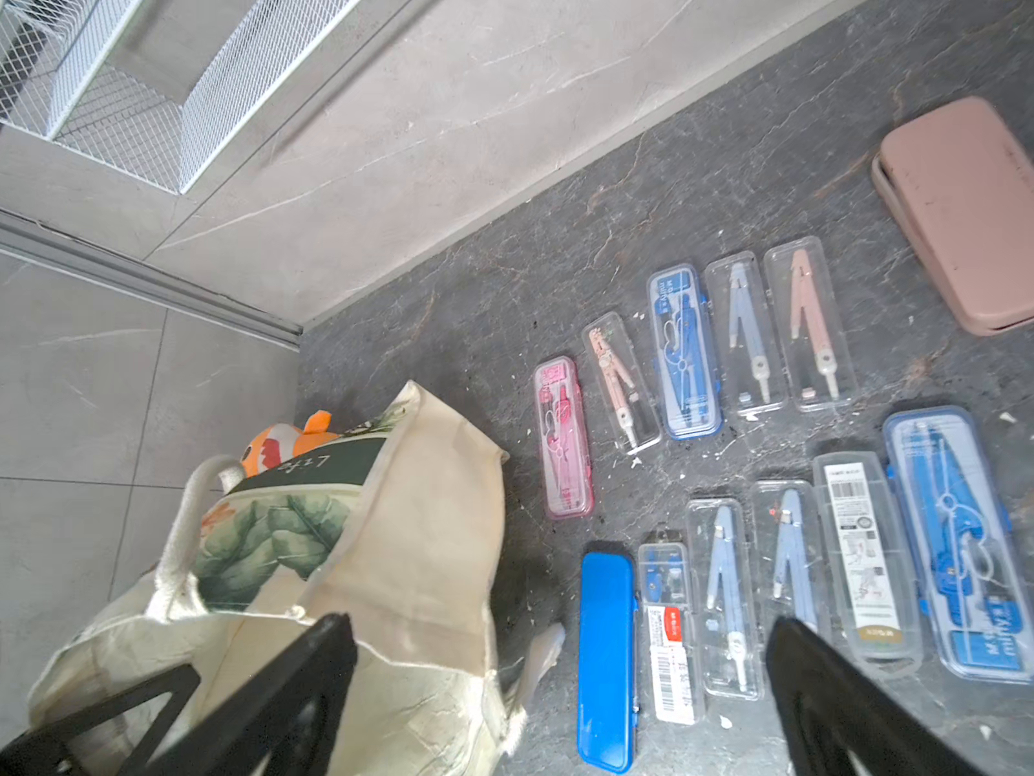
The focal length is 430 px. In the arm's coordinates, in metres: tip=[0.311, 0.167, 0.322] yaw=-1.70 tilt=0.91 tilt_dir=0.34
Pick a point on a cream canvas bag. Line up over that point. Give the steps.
Cream canvas bag: at (399, 538)
Spot straight below the gripper: (766, 570)
Gap right in the image: about -0.222 m
Gap up in the image: about 0.020 m
Image right, in the arm's axes = (cos(yaw), sin(yaw)) = (cos(-1.70), sin(-1.70)) = (-0.129, -0.992)
Image up, in the arm's axes = (-sin(yaw), cos(yaw)) = (0.992, -0.129)
Move = gap right * image right + gap up * image up = -0.222 * (-0.129, -0.992) + 0.020 * (0.992, -0.129) = (0.048, 0.218) m
New position = tip + move = (0.311, 0.167) + (0.048, 0.218) = (0.359, 0.385) m
Distance to move = sqrt(0.048^2 + 0.218^2) = 0.223 m
Already lined up (within 0.02 m)? 0.223 >= 0.02, so no
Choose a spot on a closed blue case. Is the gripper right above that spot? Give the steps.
Closed blue case: at (607, 657)
Spot straight below the gripper: (766, 570)
Gap right in the image: about -0.137 m
Gap up in the image: about -0.071 m
Image right, in the arm's axes = (cos(yaw), sin(yaw)) = (cos(-1.70), sin(-1.70)) = (-0.129, -0.992)
Image up, in the arm's axes = (-sin(yaw), cos(yaw)) = (0.992, -0.129)
Move = gap right * image right + gap up * image up = -0.137 * (-0.129, -0.992) + (-0.071) * (0.992, -0.129) = (-0.053, 0.145) m
New position = tip + move = (0.311, 0.167) + (-0.053, 0.145) = (0.258, 0.312) m
Distance to move = sqrt((-0.053)^2 + 0.145^2) = 0.154 m
Lined up (within 0.02 m)? 0.154 >= 0.02, so no
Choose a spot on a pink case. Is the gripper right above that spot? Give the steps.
Pink case: at (982, 215)
Spot straight below the gripper: (766, 570)
Gap right in the image: about 0.177 m
Gap up in the image: about 0.233 m
Image right, in the arm's axes = (cos(yaw), sin(yaw)) = (cos(-1.70), sin(-1.70)) = (-0.129, -0.992)
Image up, in the arm's axes = (-sin(yaw), cos(yaw)) = (0.992, -0.129)
Move = gap right * image right + gap up * image up = 0.177 * (-0.129, -0.992) + 0.233 * (0.992, -0.129) = (0.208, -0.206) m
New position = tip + move = (0.311, 0.167) + (0.208, -0.206) = (0.519, -0.039) m
Distance to move = sqrt(0.208^2 + (-0.206)^2) = 0.293 m
Lined up (within 0.02 m)? 0.293 >= 0.02, so no
